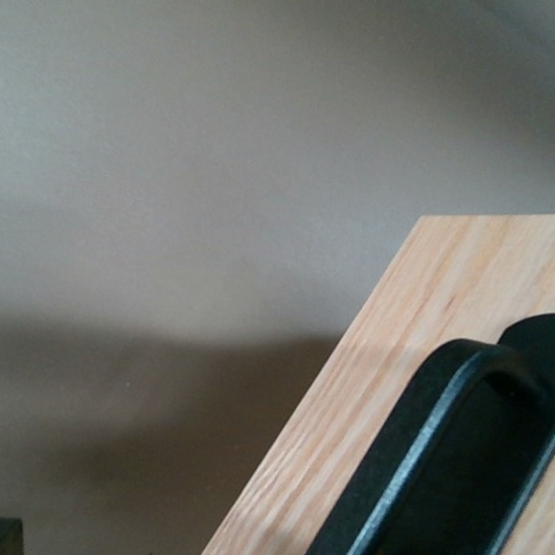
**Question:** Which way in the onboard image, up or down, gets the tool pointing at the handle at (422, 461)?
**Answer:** Up

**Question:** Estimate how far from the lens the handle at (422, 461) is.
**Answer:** 5.1 inches

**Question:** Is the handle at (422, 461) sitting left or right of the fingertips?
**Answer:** Right

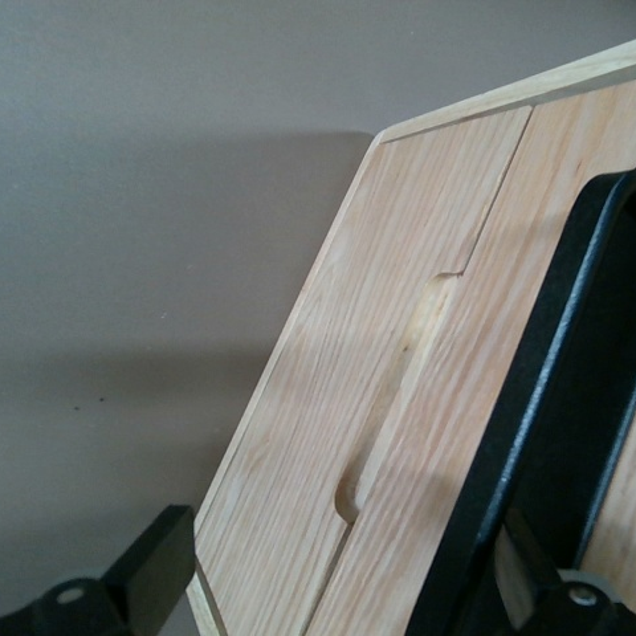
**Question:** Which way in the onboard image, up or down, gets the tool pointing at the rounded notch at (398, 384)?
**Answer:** Up

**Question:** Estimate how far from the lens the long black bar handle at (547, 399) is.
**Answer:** 5.3 inches

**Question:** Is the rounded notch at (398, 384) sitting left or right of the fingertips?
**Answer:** Right

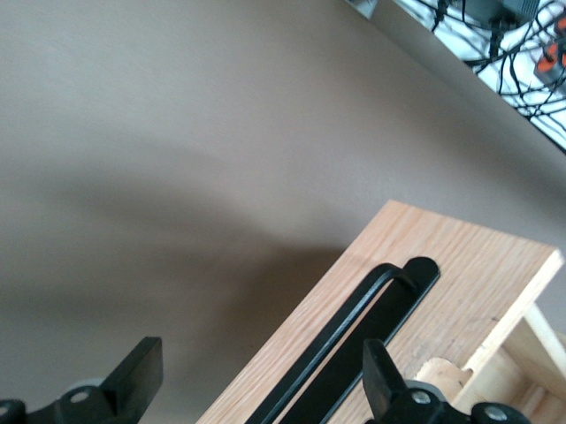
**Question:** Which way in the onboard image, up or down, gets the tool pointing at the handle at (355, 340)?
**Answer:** Down

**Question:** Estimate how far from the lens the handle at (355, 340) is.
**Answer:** 8.2 inches

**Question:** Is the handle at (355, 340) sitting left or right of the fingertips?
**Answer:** Right

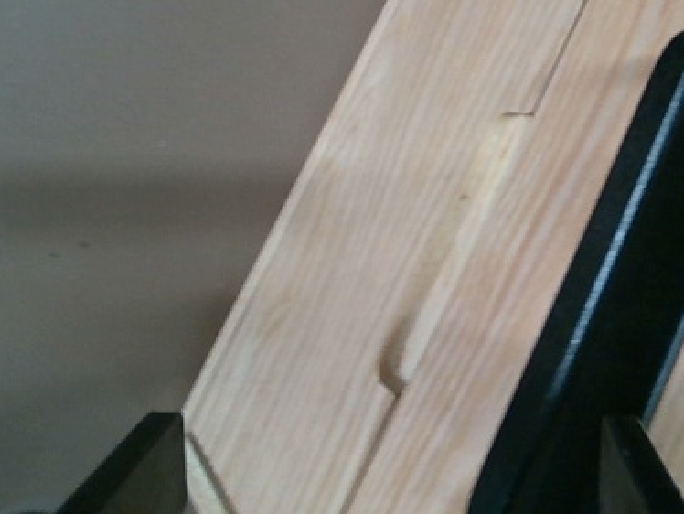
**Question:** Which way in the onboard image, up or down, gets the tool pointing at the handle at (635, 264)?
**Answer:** Up

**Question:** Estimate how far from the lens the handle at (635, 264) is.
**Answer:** 7.4 inches

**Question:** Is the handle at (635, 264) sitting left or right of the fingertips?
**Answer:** Right

